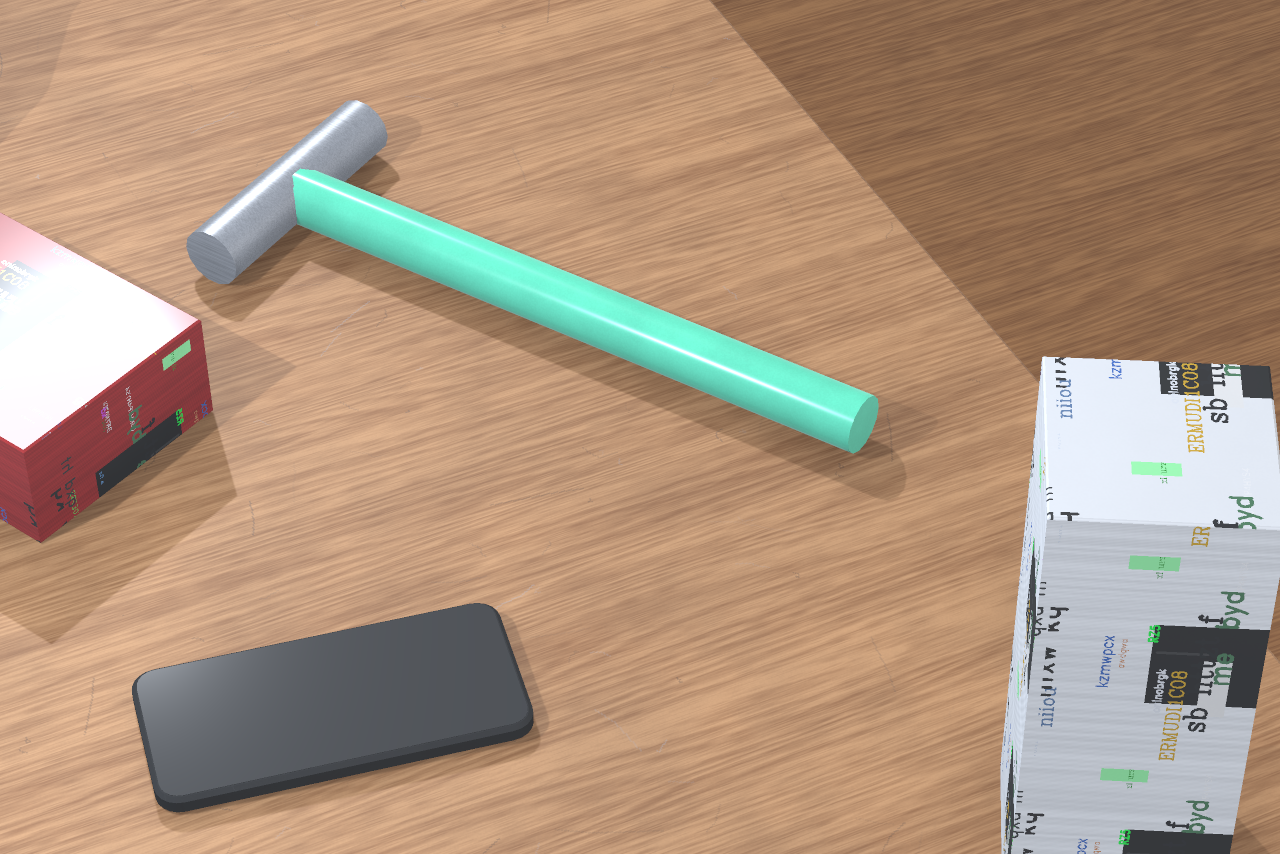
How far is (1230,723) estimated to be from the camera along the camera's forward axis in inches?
40.05

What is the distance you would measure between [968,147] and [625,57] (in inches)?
57.13

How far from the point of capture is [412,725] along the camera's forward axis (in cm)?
115.9

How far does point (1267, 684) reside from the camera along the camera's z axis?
1181mm

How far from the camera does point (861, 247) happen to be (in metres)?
1.374

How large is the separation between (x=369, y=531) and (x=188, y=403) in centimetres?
9.9

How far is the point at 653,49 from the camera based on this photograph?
1.484 metres

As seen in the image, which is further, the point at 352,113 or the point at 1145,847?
the point at 352,113

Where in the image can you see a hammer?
(510,281)

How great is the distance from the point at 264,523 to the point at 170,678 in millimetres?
95

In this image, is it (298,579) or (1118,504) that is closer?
(1118,504)

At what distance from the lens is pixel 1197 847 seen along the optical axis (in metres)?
1.059

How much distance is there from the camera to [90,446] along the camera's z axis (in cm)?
124.1

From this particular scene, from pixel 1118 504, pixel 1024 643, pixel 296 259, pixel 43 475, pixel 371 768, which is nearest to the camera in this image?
pixel 1118 504

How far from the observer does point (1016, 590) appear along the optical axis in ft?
3.999

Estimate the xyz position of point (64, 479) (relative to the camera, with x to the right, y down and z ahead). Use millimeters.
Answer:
(-225, 21, 1237)

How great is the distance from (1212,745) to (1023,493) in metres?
0.248

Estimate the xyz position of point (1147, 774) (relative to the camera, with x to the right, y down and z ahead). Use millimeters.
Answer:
(166, 114, 1036)
